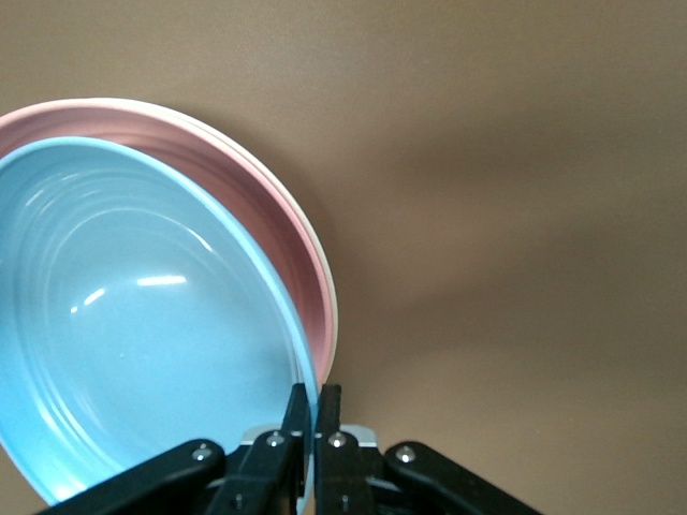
Compute the depth of the point at column 208, row 43 in camera coordinates. Use mm.
Answer: 183
So how far away from us is the point at column 386, row 179 in this picture in mm?
Answer: 195
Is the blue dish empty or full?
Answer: Empty
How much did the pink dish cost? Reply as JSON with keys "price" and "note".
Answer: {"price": null, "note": "Can't tell the price from the photo"}
depth of the beige plate at pixel column 327, row 300
Use mm.
Answer: 194
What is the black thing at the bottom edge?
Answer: A gripper
